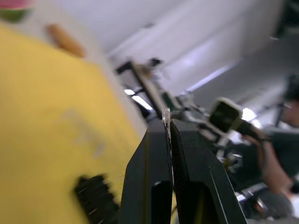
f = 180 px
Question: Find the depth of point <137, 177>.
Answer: Roughly 2.4 in from the viewpoint.

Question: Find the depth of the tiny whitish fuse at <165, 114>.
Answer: Roughly 4.0 in from the viewpoint.

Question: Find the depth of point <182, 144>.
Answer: Roughly 2.7 in from the viewpoint.

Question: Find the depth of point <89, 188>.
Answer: Roughly 9.0 in from the viewpoint.

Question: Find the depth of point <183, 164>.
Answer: Roughly 2.5 in from the viewpoint.

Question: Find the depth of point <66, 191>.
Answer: Roughly 8.9 in from the viewpoint.

